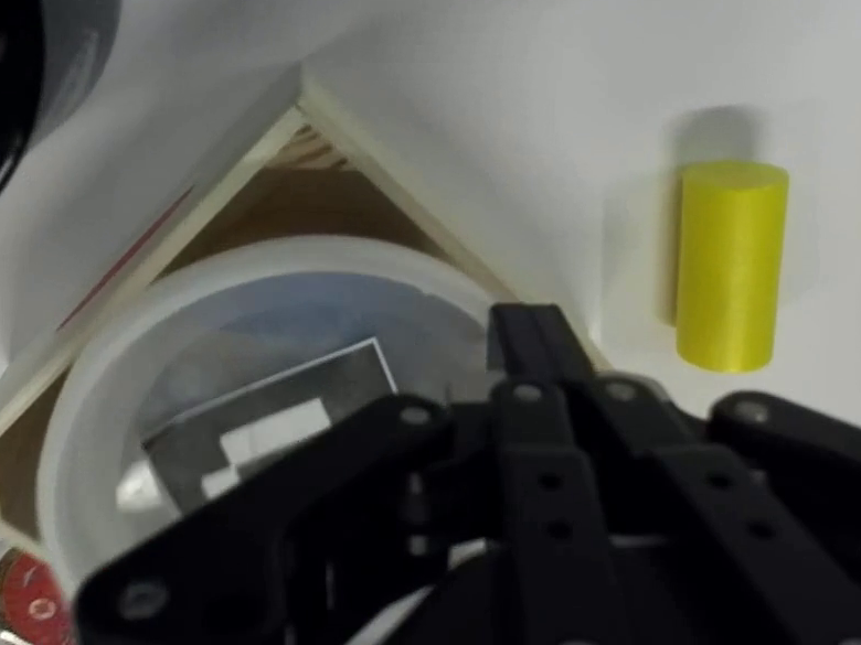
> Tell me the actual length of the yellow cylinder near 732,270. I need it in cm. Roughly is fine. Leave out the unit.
7
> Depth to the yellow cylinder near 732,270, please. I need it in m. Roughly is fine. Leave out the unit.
0.24
